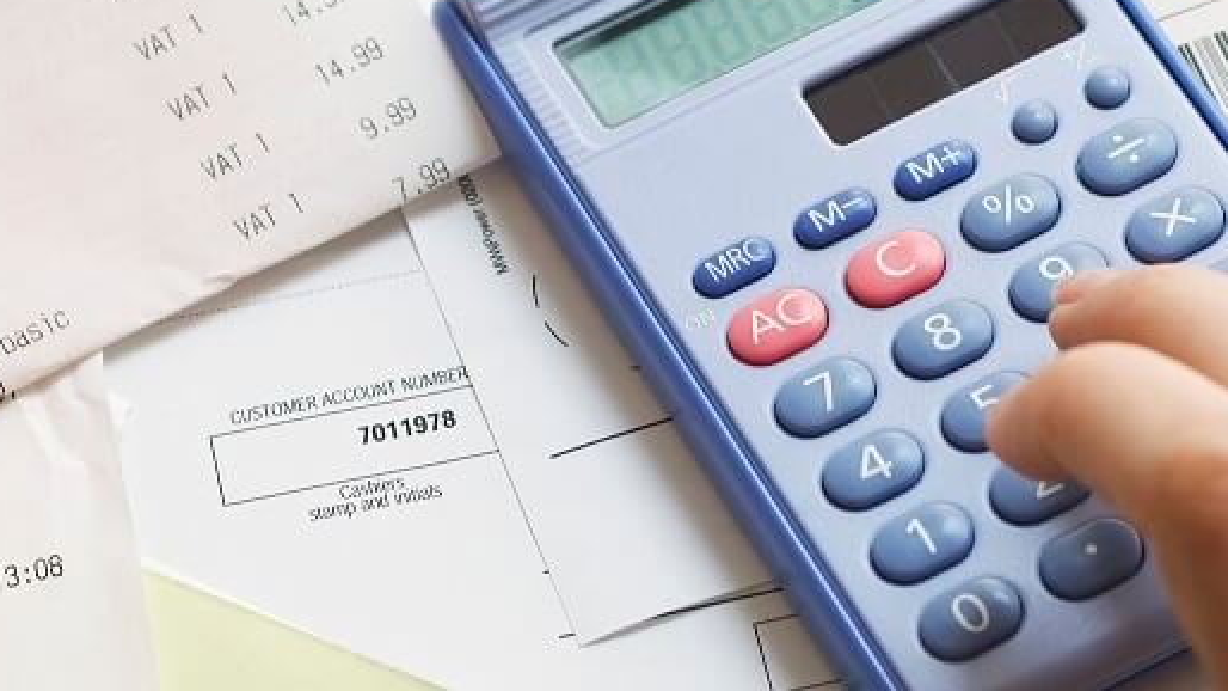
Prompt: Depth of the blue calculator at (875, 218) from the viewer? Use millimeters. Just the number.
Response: 402

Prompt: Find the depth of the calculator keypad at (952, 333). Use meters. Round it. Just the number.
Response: 0.39

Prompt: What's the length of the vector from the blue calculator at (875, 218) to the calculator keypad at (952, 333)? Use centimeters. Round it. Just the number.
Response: 2

